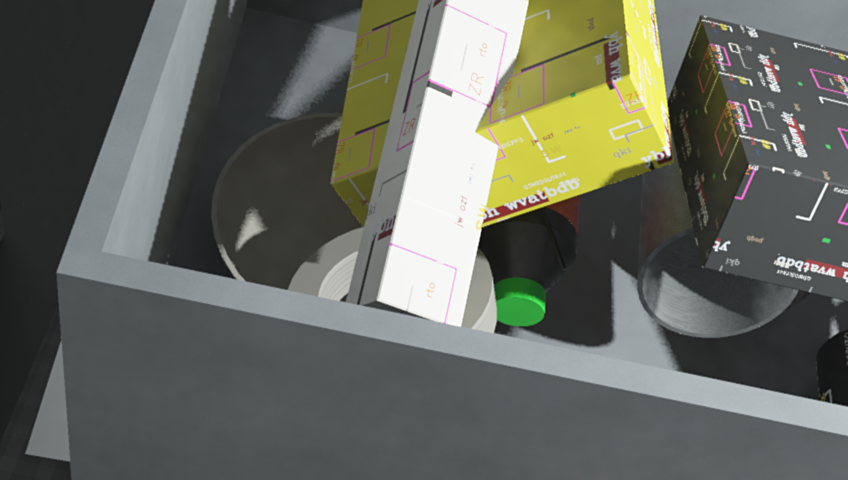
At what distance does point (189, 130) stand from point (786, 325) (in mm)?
406

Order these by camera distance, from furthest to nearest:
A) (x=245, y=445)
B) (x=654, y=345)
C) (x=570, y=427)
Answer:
(x=654, y=345), (x=245, y=445), (x=570, y=427)

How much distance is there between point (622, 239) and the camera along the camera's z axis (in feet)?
2.699

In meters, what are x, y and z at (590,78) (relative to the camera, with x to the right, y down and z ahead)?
(0.077, -0.075, 0.572)

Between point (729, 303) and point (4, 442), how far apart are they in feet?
1.354

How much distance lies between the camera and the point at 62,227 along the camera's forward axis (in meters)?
1.599

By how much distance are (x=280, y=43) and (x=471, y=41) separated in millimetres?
297

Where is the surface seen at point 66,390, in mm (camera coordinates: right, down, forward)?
(-159, 67, 547)

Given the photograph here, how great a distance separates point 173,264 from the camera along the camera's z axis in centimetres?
74.1

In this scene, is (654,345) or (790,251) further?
(654,345)

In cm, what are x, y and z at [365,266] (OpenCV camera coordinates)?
(-2.7, 1.2, 57.2)

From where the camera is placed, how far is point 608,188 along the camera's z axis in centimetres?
84.7

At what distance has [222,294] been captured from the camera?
1.579 ft

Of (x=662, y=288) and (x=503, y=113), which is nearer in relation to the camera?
(x=503, y=113)

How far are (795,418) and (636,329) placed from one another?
11.08 inches

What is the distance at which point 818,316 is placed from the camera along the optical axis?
2.684ft

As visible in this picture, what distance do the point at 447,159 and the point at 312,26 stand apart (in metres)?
0.336

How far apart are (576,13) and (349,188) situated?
144 mm

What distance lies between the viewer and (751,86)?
2.074 feet

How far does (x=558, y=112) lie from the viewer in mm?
576

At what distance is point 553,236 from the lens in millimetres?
683

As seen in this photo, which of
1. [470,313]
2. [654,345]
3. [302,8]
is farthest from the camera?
[302,8]
